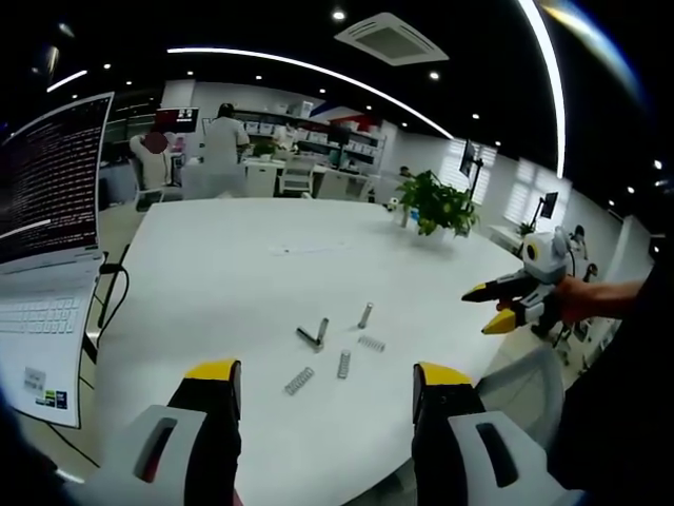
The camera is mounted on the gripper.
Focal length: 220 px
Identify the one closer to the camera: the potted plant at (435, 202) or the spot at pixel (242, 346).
spot at pixel (242, 346)

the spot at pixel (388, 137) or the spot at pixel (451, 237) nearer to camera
spot at pixel (451, 237)

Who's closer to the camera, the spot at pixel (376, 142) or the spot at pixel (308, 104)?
spot at pixel (308, 104)

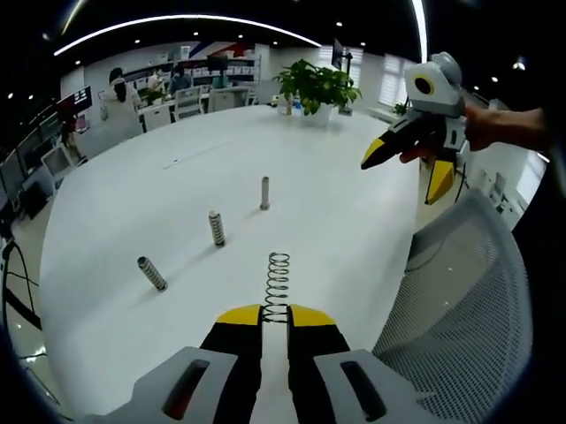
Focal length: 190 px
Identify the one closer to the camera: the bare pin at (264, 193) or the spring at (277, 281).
spring

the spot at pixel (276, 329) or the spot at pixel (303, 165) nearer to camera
spot at pixel (276, 329)

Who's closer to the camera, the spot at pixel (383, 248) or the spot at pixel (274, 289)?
spot at pixel (274, 289)

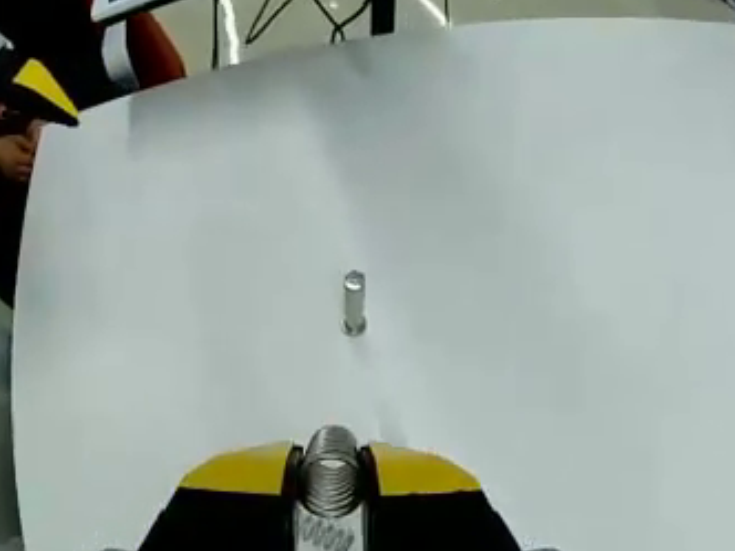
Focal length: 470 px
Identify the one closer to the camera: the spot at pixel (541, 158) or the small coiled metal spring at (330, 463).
small coiled metal spring at (330, 463)

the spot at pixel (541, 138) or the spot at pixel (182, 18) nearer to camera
spot at pixel (541, 138)

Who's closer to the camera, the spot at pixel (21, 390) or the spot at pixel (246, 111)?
spot at pixel (21, 390)

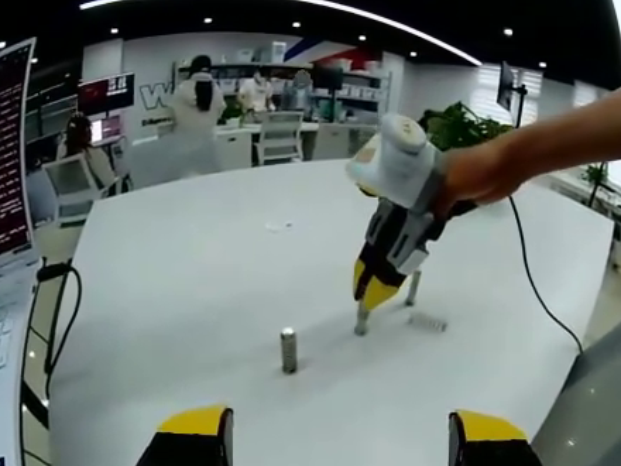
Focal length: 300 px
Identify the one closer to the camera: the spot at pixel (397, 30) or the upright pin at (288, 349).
upright pin at (288, 349)

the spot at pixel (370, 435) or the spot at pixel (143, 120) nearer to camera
spot at pixel (370, 435)

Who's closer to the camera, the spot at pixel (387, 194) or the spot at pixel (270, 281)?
spot at pixel (387, 194)

